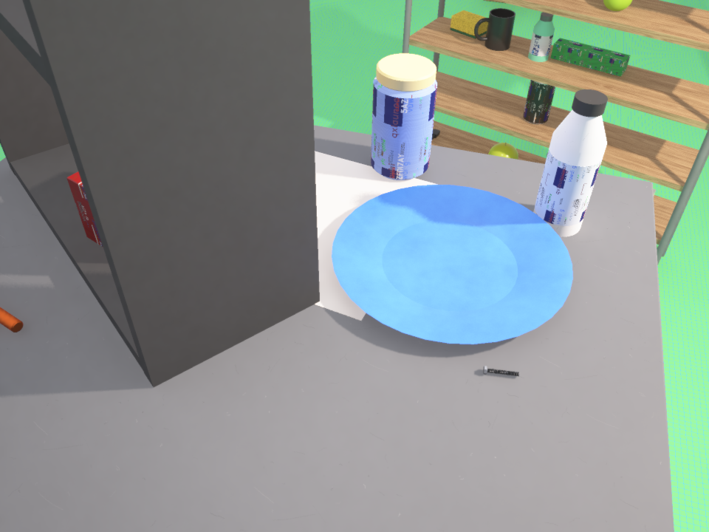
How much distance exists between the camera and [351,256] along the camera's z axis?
645mm

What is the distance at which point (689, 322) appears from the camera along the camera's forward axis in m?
1.68

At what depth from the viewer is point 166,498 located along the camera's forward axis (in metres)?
0.47

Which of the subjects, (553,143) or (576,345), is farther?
(553,143)

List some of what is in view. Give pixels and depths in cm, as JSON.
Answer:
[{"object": "bottle", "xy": [573, 164], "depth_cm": 63.2}, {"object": "jar", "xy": [402, 116], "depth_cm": 70.1}]

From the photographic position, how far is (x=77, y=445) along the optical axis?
0.50 meters

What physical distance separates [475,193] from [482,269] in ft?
0.37

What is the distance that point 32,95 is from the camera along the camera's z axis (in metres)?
0.72

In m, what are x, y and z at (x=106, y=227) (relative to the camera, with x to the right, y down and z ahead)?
(-0.162, -0.025, 0.427)

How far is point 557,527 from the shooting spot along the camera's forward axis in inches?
17.91

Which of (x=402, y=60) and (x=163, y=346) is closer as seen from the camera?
(x=163, y=346)

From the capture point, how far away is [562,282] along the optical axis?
0.62 m

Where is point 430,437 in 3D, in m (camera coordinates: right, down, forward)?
(0.059, 0.133, 0.508)

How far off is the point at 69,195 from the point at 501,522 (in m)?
0.55

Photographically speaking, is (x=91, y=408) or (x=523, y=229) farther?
(x=523, y=229)

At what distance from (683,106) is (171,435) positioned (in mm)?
1404

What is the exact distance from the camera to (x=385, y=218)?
0.69 metres

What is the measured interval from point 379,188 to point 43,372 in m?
0.40
